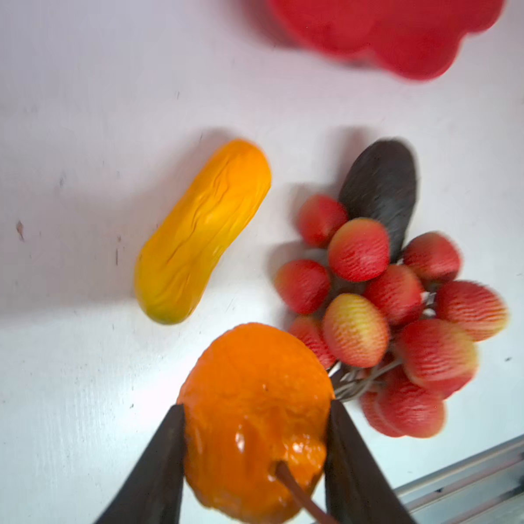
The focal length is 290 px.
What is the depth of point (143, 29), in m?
0.20
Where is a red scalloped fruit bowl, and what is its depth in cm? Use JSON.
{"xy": [420, 39], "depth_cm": 23.5}
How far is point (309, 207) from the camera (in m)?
0.21
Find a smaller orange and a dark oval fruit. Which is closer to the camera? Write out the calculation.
Smaller orange: pixel (257, 394), depth ≈ 8.3 cm
Dark oval fruit: pixel (377, 195), depth ≈ 20.0 cm
Depths: 8.3 < 20.0
Closer to the camera: smaller orange
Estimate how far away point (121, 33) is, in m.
0.20
